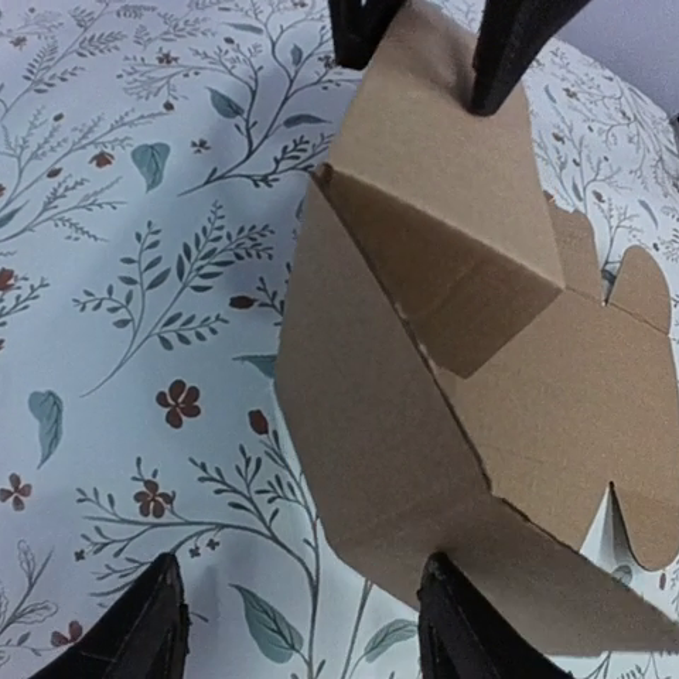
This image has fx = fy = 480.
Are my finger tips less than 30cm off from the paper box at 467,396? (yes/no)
Yes.
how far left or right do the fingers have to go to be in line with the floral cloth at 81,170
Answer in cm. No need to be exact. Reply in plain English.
Best guess: 11cm left.
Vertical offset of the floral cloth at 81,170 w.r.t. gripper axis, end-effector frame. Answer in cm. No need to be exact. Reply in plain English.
7cm up relative to the gripper axis.
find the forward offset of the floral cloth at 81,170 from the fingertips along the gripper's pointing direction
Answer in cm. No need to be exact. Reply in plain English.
Roughly 16cm ahead of the tips.
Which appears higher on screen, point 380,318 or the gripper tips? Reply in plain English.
Point 380,318 is higher in the picture.
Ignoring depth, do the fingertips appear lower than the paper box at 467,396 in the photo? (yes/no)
Yes.
